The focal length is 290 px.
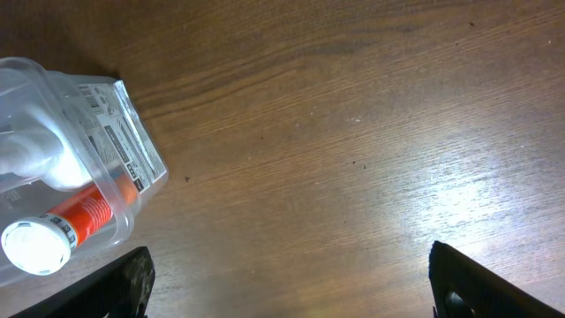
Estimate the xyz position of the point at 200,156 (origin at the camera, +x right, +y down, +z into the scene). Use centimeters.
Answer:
(-7.8, -0.1, 28.3)

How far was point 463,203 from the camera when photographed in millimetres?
282

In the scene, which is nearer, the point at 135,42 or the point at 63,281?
the point at 135,42

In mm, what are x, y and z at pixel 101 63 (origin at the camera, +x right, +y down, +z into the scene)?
(-164, -87, 261)

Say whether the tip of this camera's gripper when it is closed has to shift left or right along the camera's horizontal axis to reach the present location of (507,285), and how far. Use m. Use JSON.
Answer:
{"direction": "right", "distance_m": 0.053}

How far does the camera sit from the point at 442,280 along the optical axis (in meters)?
0.09

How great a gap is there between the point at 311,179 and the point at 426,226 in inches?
5.09

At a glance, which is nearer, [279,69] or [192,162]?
[279,69]

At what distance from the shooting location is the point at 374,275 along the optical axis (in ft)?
1.02

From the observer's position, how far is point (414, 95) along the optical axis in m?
0.26

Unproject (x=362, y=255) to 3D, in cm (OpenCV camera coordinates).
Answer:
(8.8, 10.5, 30.6)

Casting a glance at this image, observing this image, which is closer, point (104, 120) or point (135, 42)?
point (104, 120)

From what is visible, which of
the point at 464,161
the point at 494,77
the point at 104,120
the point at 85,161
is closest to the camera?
the point at 85,161

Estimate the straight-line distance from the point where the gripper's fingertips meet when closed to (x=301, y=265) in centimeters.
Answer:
23.5

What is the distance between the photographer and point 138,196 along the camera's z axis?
0.22m

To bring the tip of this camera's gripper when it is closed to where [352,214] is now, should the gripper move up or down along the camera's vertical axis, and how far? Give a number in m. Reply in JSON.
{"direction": "down", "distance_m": 0.022}

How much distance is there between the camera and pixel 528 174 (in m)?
0.27

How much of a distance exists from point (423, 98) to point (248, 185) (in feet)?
0.60

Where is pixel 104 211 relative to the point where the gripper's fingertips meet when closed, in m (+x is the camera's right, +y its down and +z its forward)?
(-0.118, 0.001, 0.097)

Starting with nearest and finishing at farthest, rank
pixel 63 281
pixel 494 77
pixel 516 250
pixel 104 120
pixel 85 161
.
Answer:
pixel 85 161, pixel 104 120, pixel 494 77, pixel 516 250, pixel 63 281

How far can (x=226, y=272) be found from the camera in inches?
12.64

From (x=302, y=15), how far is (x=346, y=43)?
45mm

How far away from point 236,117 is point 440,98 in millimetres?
186

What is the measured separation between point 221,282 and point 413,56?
304 millimetres

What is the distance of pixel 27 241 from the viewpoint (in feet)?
0.50

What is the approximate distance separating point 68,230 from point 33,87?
8.9 cm

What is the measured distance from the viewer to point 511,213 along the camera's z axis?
28.2 centimetres
